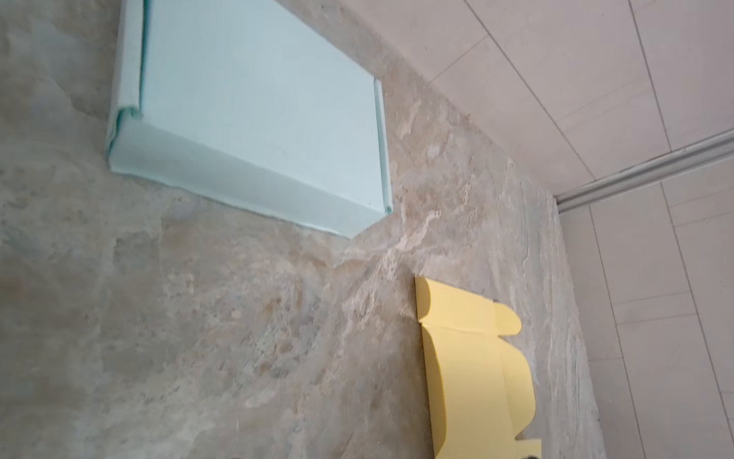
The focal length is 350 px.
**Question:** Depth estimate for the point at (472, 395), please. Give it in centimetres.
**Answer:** 29.8 centimetres

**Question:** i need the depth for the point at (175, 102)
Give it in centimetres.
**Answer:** 16.0 centimetres

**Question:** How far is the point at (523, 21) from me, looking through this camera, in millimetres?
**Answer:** 415 millimetres

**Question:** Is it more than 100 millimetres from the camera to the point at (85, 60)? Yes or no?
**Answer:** yes

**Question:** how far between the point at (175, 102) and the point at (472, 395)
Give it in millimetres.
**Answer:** 296 millimetres

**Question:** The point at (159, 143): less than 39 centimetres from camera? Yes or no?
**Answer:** yes

